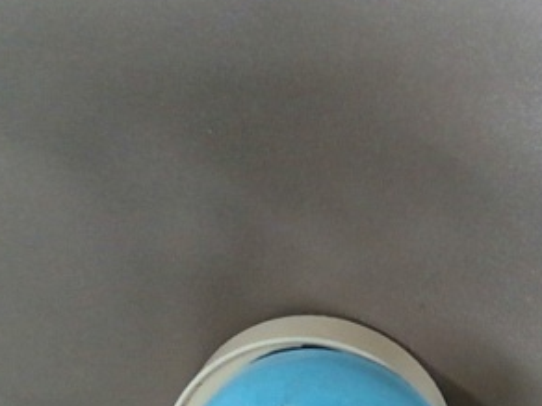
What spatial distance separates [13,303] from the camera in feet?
0.56

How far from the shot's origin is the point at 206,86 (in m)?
0.15

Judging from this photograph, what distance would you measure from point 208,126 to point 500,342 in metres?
0.08

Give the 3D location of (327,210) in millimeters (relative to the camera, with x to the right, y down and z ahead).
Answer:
(12, 2, 151)

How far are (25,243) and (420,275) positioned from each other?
8.8 centimetres

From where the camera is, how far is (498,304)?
0.14 metres

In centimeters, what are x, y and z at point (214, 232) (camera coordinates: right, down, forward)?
(-1.2, 0.6, 15.8)

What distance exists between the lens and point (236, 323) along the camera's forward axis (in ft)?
0.52

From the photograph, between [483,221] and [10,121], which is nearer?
[483,221]

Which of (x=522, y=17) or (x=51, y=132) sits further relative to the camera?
(x=51, y=132)

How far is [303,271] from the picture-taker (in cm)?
15.4

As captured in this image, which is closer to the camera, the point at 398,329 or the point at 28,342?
the point at 398,329

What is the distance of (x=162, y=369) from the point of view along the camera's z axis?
0.541 feet

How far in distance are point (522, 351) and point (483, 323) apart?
0.033 feet

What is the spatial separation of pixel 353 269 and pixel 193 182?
39 mm

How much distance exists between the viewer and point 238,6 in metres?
0.15

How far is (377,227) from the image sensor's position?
0.489 feet

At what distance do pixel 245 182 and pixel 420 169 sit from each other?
37mm

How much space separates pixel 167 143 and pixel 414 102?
5.3 cm

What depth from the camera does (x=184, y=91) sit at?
0.508ft

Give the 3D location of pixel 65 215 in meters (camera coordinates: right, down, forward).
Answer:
(-0.045, 0.003, 0.165)
